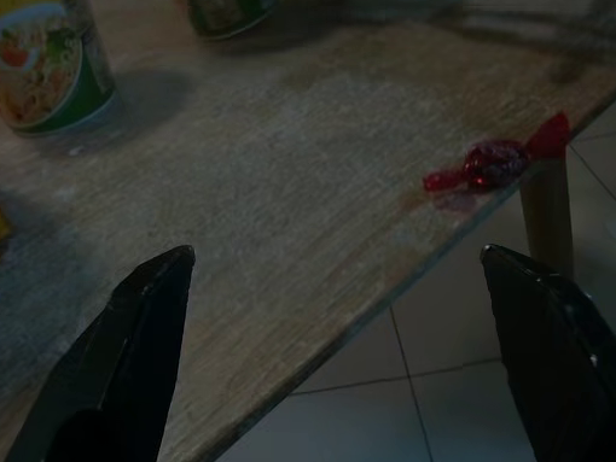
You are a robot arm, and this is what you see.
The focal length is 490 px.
Relative to the spot at (186, 265), the spot at (349, 87) is further back by 18 cm.
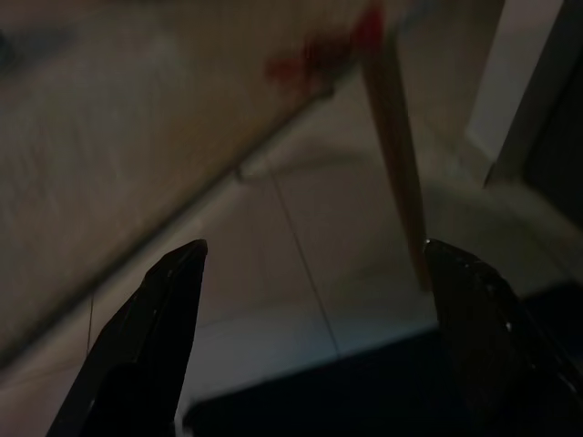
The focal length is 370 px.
Relative to the spot at (144, 304), the spot at (500, 233) is further back by 82 cm.
